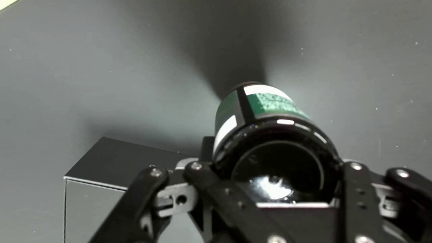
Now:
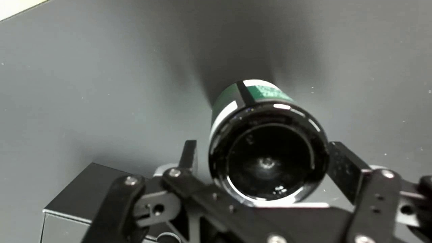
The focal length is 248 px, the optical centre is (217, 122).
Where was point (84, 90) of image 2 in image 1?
[89, 69]
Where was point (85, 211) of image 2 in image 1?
[103, 177]
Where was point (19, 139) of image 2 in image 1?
[35, 120]
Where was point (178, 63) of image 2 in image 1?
[174, 36]
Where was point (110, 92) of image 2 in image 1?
[112, 69]
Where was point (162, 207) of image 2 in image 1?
on the gripper
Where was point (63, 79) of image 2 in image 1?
[69, 59]
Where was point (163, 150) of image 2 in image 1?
[167, 121]
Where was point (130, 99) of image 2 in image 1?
[132, 74]
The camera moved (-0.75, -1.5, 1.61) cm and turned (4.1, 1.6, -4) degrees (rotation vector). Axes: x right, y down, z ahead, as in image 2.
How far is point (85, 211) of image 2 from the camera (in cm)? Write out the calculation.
Match in image 1: (103, 177)
Lens distortion: small
With the camera's turn undone = (103, 177) rotated by (-4.1, -1.6, 4) degrees = (88, 188)
Shift in y = 188 - 211 = -23 px
Pixels from centre = 188 - 122 = 66 px
Depth = (focal length * move down - pixels from centre * move ahead) / shift = (248 * (-1.5) - 66 * 1.61) / (-23) = (-372 - 106.26) / (-23) = -478.26 / (-23) = 20.8 cm
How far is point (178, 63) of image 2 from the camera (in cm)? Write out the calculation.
Match in image 1: (174, 36)
Lens distortion: small
With the camera's turn undone = (174, 36) rotated by (-4.1, -1.6, 4) degrees = (173, 52)
Shift in y = 52 - 63 = -11 px
Pixels from centre = 52 - 122 = -70 px
Depth = (focal length * move down - pixels from centre * move ahead) / shift = (248 * (-1.5) - (-70) * 1.61) / (-11) = (-372 - (-112.7)) / (-11) = -259.3 / (-11) = 23.6 cm
